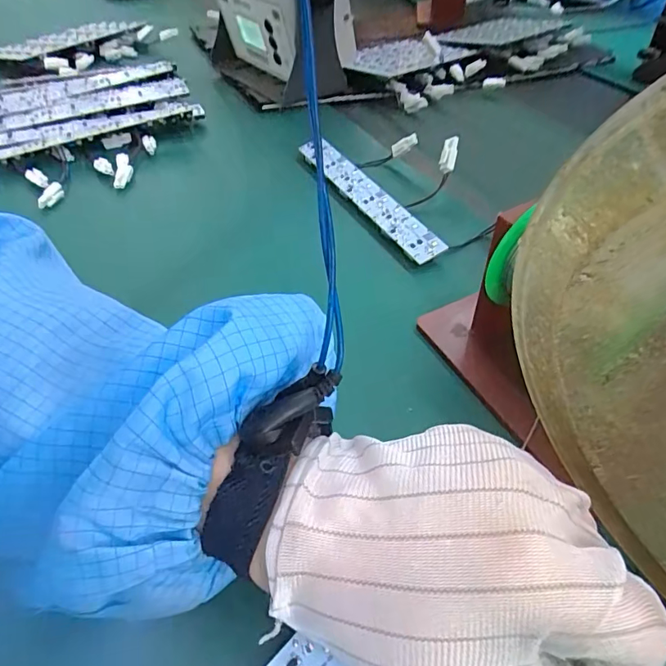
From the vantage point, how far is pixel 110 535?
0.472 feet

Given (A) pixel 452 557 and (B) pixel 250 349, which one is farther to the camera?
(B) pixel 250 349

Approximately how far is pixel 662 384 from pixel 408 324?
0.148 metres

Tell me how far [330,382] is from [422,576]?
6.1cm

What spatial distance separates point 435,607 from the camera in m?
0.122

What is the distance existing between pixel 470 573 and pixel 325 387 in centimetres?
6.6

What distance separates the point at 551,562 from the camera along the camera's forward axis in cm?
11.9

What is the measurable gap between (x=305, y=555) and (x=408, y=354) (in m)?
0.174

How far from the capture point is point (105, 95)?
503 millimetres

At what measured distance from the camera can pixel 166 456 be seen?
14.0 centimetres

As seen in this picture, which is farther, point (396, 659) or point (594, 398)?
point (594, 398)

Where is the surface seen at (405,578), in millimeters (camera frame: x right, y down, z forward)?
(19, 64, 126)

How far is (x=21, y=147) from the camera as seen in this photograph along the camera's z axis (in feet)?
1.400

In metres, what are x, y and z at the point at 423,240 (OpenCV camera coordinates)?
(0.064, -0.065, 0.341)

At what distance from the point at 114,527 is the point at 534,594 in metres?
0.116

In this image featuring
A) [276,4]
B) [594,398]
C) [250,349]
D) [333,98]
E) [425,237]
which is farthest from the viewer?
[333,98]

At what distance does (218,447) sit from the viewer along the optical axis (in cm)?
16.0

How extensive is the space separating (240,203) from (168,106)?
0.117 meters

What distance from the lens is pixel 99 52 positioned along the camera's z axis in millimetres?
670

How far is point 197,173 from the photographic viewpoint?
48.4cm

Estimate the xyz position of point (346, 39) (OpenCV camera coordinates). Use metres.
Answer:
(0.015, -0.324, 0.536)

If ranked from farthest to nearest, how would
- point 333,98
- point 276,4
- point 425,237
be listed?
1. point 333,98
2. point 276,4
3. point 425,237

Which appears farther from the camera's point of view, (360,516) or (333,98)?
(333,98)
